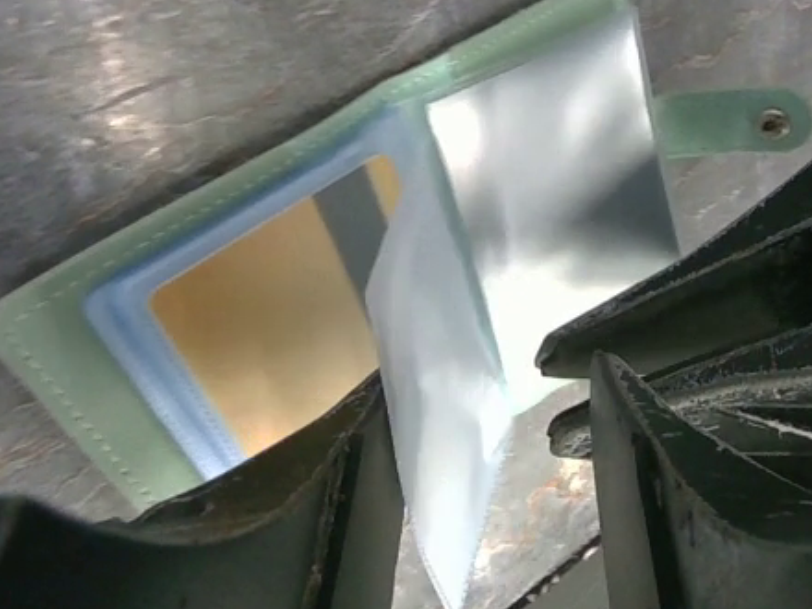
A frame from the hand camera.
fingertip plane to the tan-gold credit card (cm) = 0.9
